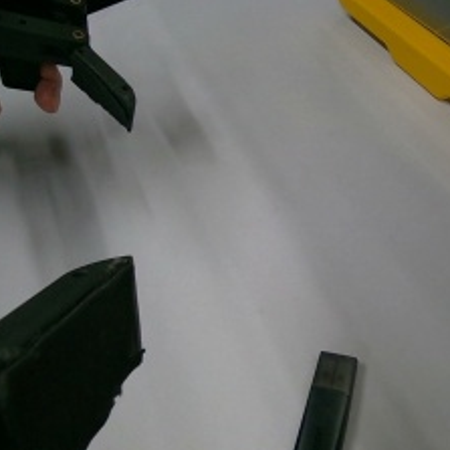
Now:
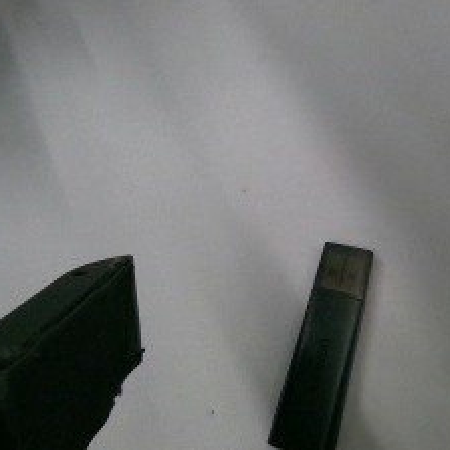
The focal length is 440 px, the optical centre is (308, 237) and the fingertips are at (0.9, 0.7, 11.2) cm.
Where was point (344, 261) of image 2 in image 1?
[334, 365]
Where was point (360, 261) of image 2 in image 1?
[347, 365]
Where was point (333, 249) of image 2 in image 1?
[327, 356]
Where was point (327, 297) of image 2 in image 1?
[323, 394]
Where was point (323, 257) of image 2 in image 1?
[319, 362]
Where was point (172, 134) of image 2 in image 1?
[206, 267]
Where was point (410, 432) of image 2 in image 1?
out of view
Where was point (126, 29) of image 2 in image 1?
[176, 188]
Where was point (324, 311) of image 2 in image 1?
[320, 405]
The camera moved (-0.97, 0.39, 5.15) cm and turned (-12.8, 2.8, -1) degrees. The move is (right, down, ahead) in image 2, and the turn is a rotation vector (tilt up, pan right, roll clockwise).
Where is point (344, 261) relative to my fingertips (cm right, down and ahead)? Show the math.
Same point in image 1: (334, 365)
Lens distortion: small
Without the rotation = (334, 365) rotated by (12.8, -2.8, 1) degrees = (310, 263)
Shift in x = 310 - 344 = -34 px
Pixels from centre = 310 - 308 = 2 px
Depth = (focal length * move right - pixels from centre * move ahead) / shift = (440 * (-0.97) - 2 * 5.15) / (-34) = (-426.8 - 10.3) / (-34) = -437.1 / (-34) = 12.9 cm
Right of the camera = (x - centre x) * depth / focal length = (344 - 308) * 12.9 / 440 = 1.1 cm
Down from the camera = (y - centre y) * depth / focal length = (261 - 237) * 12.9 / 440 = 0.7 cm
From the fingertips = (right, down, depth) - fingertips = (1.1, 0.7, 12.9) - (0.9, 0.7, 11.2) = (0.2, 0.0, 1.7) cm
Is that point where the fingertips would close? no
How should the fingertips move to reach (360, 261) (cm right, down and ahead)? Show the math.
Same point in image 1: (347, 365)
Lens distortion: small
Without the rotation = (347, 365) rotated by (12.8, -2.8, 1) degrees = (323, 264)
Shift in x = 323 - 360 = -37 px
Pixels from centre = 323 - 308 = 15 px
Depth = (focal length * move right - pixels from centre * move ahead) / shift = (440 * (-0.97) - 15 * 5.15) / (-37) = (-426.8 - 77.25) / (-37) = -504.05 / (-37) = 13.6 cm
Right of the camera = (x - centre x) * depth / focal length = (360 - 308) * 13.6 / 440 = 1.6 cm
Down from the camera = (y - centre y) * depth / focal length = (261 - 237) * 13.6 / 440 = 0.7 cm
From the fingertips = (right, down, depth) - fingertips = (1.6, 0.7, 13.6) - (0.9, 0.7, 11.2) = (0.7, 0.0, 2.4) cm
Is that point where the fingertips would close? no
